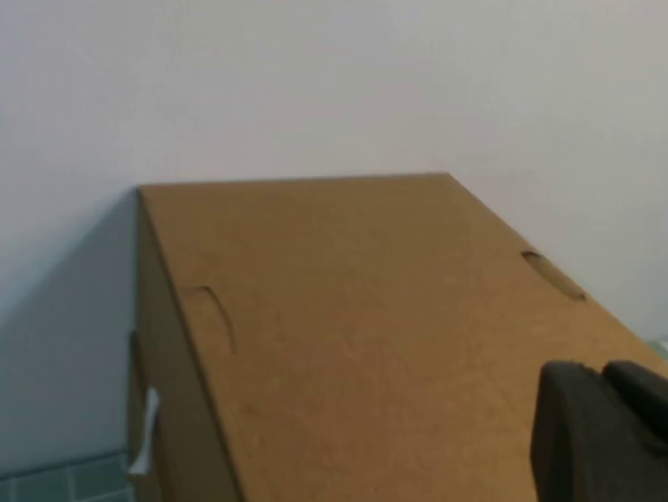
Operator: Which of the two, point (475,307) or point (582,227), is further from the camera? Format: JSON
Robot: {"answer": "point (582,227)"}
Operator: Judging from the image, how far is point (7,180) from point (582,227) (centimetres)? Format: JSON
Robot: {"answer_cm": 46.6}
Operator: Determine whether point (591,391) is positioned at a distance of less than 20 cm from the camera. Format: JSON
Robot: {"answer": true}
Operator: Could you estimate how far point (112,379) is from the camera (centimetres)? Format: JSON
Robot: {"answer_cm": 52.0}
